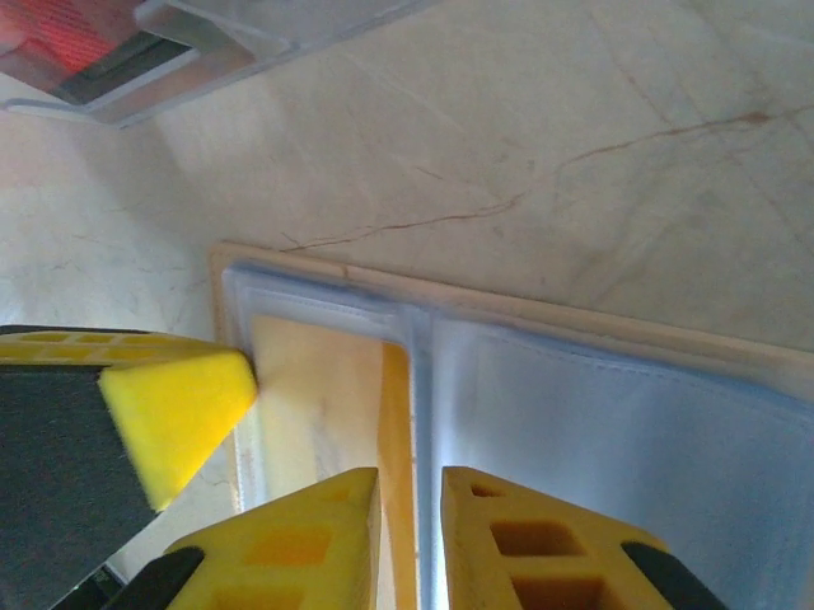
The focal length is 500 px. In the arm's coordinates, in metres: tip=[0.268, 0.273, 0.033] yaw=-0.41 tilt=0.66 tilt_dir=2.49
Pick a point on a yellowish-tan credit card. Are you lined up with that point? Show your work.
Yellowish-tan credit card: pixel (319, 383)
Going straight down, the gripper lands at: (462, 447)
Offset right in the image: about -0.043 m
Offset up in the image: about 0.002 m
Image right, in the arm's axes = (cos(yaw), sin(yaw)) = (cos(-0.41), sin(-0.41)) = (0.917, -0.399)
Image up, in the arm's axes = (-sin(yaw), cos(yaw)) = (0.399, 0.917)
Move = offset right * image right + offset up * image up = -0.043 * (0.917, -0.399) + 0.002 * (0.399, 0.917) = (-0.039, 0.019) m
New position = tip + move = (0.268, 0.273) + (-0.039, 0.019) = (0.229, 0.292) m
Length of the move = sqrt((-0.039)^2 + 0.019^2) = 0.043 m
Lined up (within 0.02 m)? 0.043 >= 0.02, so no
